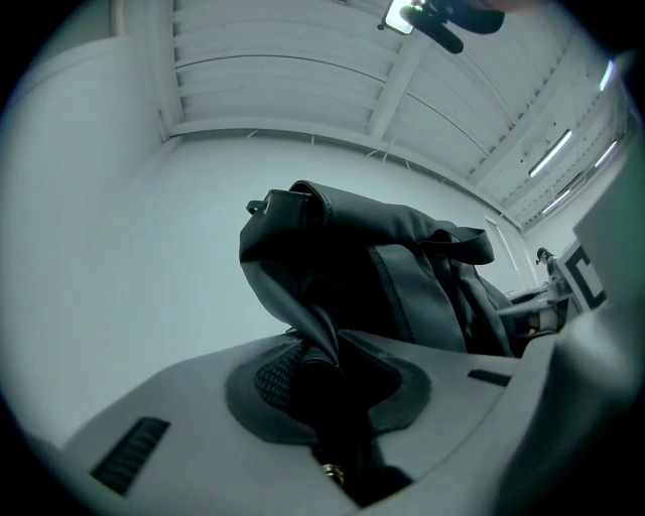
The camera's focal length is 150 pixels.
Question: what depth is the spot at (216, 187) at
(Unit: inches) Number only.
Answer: 30.4

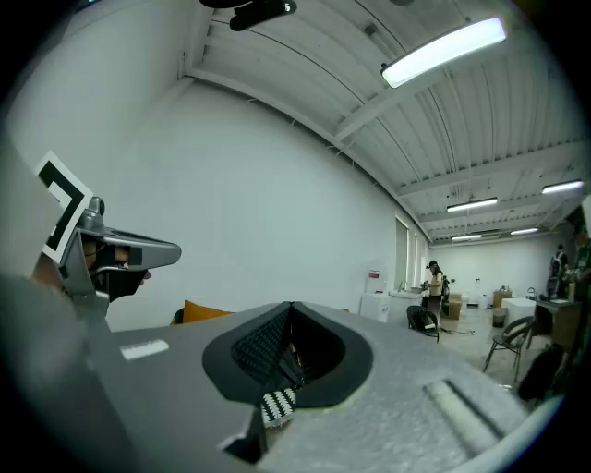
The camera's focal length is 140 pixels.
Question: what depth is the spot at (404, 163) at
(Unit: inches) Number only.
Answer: 67.9

